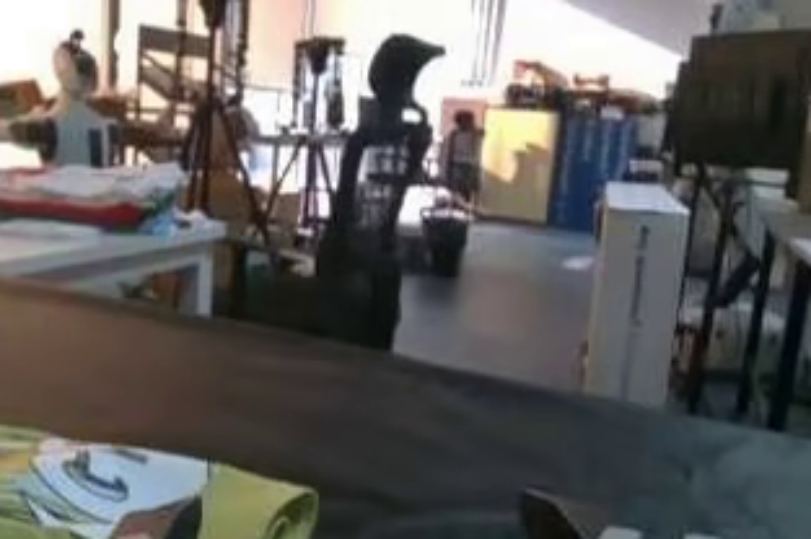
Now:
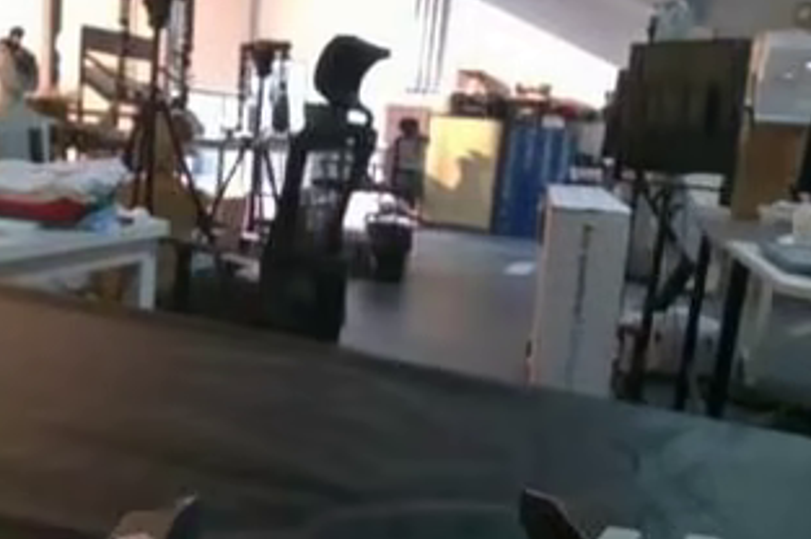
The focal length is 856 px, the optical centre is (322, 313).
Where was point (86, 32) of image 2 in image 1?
[144, 31]
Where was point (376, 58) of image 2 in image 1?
[431, 56]
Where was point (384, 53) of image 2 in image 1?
[439, 51]
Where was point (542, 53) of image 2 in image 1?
[601, 42]
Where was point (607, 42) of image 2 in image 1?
[668, 30]
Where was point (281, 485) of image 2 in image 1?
[335, 496]
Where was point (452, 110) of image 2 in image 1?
[508, 102]
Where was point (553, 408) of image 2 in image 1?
[605, 418]
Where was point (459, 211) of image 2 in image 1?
[516, 204]
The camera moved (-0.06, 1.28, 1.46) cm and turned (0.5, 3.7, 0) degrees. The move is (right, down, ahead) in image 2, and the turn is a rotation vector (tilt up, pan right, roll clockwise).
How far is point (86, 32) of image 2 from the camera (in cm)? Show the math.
Same point in image 1: (144, 31)
Lens distortion: small
Corrected for the turn = (144, 31) rotated by (-0.5, -3.7, 0) degrees = (86, 35)
Disparity in y = 35 - 32 = 3 px, too small to triangulate
Depth by eye ≈ 539.5 cm
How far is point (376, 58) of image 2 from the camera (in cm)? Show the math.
Same point in image 1: (431, 56)
Lens distortion: small
Corrected for the turn = (431, 56) rotated by (-0.5, -3.7, 0) degrees = (375, 66)
Disparity in y = 66 - 58 = 8 px, too small to triangulate
Depth by eye ≈ 214.3 cm
